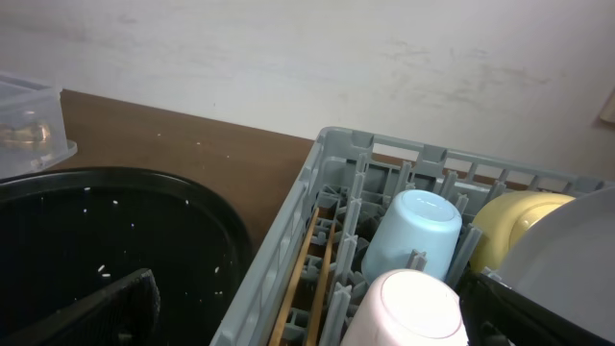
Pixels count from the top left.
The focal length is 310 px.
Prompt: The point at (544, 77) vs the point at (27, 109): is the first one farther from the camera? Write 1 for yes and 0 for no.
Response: 1

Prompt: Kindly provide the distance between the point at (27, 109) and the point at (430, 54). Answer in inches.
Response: Roughly 23.1 in

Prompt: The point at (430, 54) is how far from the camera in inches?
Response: Roughly 20.5 in

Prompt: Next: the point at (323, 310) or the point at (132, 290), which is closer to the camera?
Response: The point at (132, 290)

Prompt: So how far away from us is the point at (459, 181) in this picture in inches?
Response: Roughly 16.5 in

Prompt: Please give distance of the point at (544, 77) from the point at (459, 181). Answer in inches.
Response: Roughly 9.9 in

